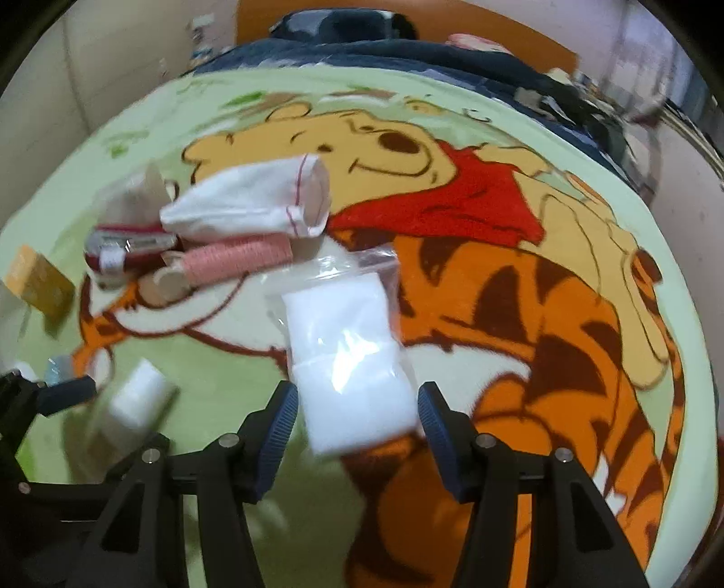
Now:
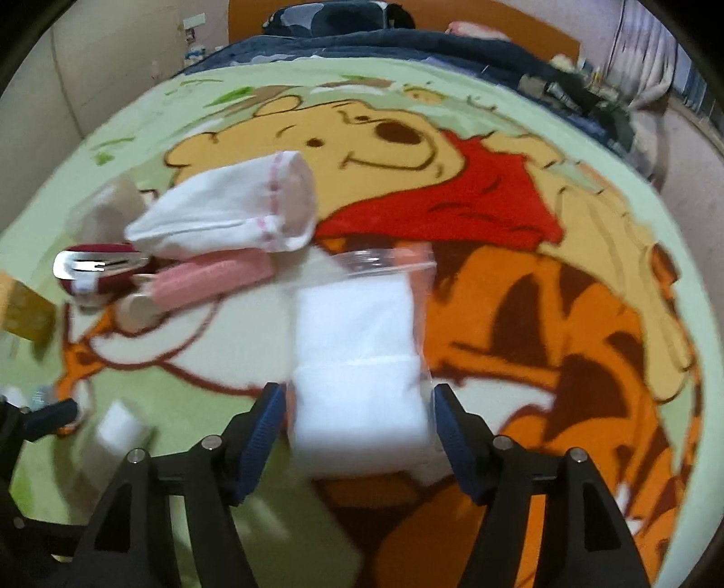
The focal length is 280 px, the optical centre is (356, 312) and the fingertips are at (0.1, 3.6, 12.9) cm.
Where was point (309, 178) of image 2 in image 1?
[326, 179]
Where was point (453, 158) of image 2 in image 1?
[446, 166]
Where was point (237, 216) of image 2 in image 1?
[266, 205]
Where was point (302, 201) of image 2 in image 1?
[320, 197]
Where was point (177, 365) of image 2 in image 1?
[202, 332]
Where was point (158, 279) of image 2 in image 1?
[188, 257]
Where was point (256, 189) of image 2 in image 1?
[283, 184]
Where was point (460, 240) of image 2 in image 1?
[450, 236]
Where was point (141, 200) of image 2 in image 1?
[164, 189]
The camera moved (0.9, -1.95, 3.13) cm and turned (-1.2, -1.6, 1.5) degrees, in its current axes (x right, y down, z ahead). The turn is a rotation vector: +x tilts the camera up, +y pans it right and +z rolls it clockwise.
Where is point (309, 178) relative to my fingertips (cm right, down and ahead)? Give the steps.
In image 1: (326, 179)
Lens distortion: small
With the camera's turn undone = (326, 179) rotated by (1.2, 1.6, -1.5) degrees = (330, 173)
Parallax in x = 330 − 309 = 21 px
Pixels from centre = 330 − 356 = -26 px
Depth = (focal length × move right − pixels from centre × move ahead) / parallax = (280 × 0.9 − (-26) × 3.13) / 21 = (252 − (-81.38)) / 21 = 333.38 / 21 = 15.9 cm
Right of the camera ≈ -2.9 cm
Down from the camera ≈ -8.4 cm
Offset = (right, down, depth) − fingertips = (-2.9, -8.4, 15.9) − (0.1, 3.6, 12.9) = (-3.0, -12.0, 3.0) cm
Would closing now pinch that exact spot? no
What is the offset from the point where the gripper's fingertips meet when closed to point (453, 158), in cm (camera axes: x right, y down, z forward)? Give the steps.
In image 1: (446, 166)
Lens distortion: too large to triangulate
Depth ≈ 24.1 cm
Right of the camera ≈ 9.9 cm
Down from the camera ≈ -15.7 cm
Offset = (right, down, depth) − fingertips = (9.9, -15.7, 24.1) − (0.1, 3.6, 12.9) = (9.8, -19.3, 11.2) cm
Would closing now pinch that exact spot? no
